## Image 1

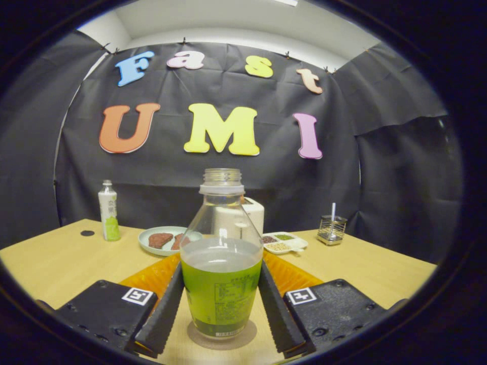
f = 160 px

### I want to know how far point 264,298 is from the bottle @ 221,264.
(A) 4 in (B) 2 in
B

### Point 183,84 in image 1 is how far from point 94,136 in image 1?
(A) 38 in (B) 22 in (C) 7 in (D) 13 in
B

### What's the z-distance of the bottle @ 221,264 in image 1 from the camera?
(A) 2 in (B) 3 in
B

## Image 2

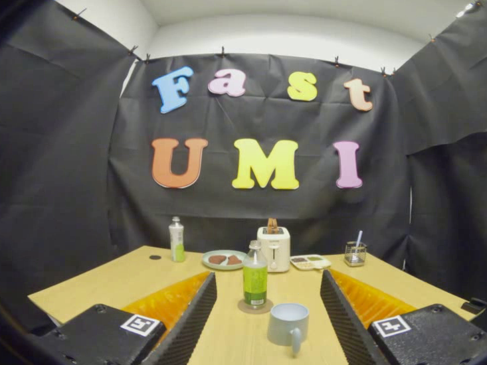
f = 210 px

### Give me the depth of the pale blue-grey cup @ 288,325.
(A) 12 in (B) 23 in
A

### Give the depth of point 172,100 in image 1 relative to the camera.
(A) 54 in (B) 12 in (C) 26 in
C

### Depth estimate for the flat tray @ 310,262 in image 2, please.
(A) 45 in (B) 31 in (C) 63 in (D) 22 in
B

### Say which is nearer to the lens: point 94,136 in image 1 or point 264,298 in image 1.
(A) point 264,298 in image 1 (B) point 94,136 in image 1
A

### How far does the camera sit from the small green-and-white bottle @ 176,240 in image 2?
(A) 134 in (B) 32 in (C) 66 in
B

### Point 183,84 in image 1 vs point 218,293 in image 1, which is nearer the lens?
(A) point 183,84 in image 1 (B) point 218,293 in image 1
B

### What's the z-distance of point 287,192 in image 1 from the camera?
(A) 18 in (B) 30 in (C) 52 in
B

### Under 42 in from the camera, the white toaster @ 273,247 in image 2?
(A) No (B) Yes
B

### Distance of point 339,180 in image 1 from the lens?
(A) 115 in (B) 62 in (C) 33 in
C

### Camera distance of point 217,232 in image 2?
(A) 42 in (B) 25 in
A

